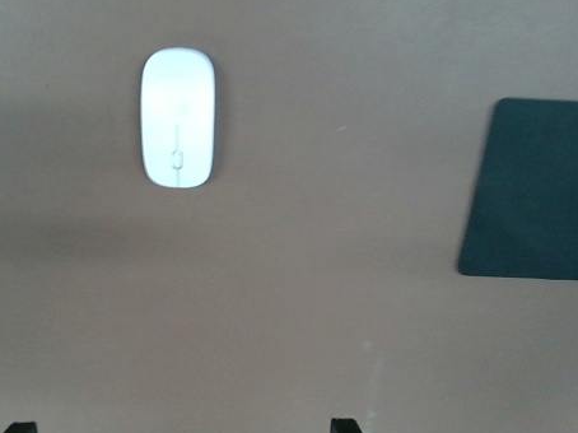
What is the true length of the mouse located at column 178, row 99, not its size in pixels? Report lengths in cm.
about 11.1 centimeters
